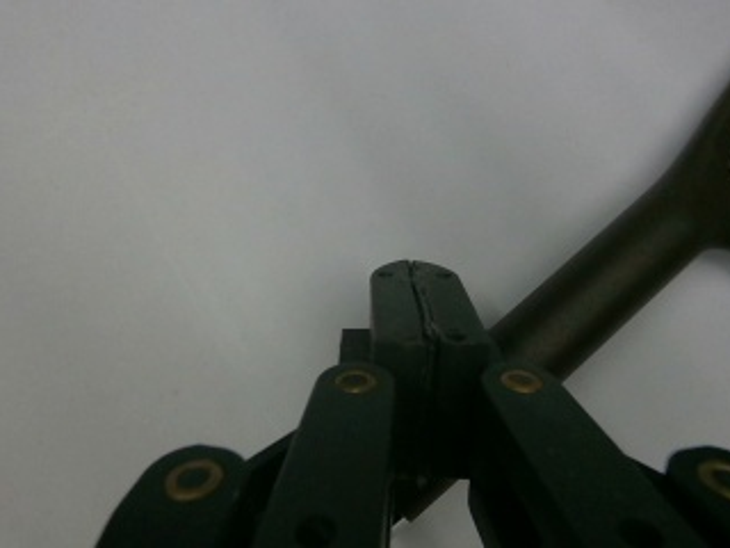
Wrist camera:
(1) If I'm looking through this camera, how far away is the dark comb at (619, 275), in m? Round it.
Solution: Around 0.12 m
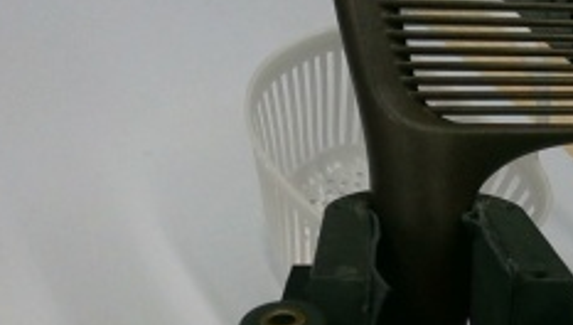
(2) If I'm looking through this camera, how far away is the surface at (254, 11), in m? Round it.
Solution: Around 0.43 m
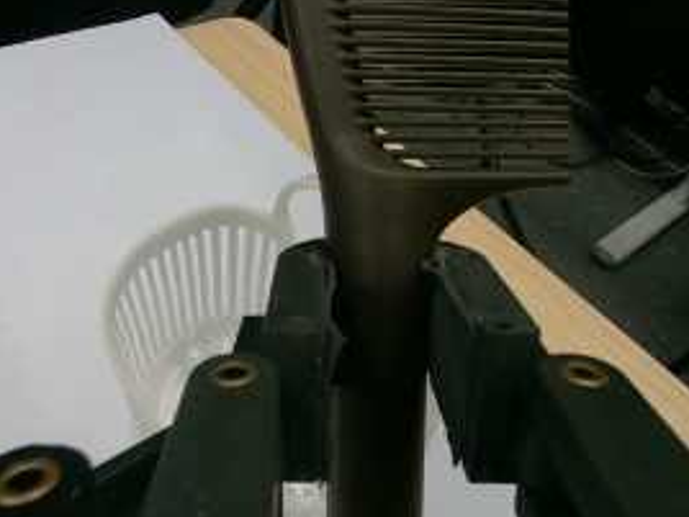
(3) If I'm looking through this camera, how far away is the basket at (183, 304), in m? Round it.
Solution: Around 0.27 m
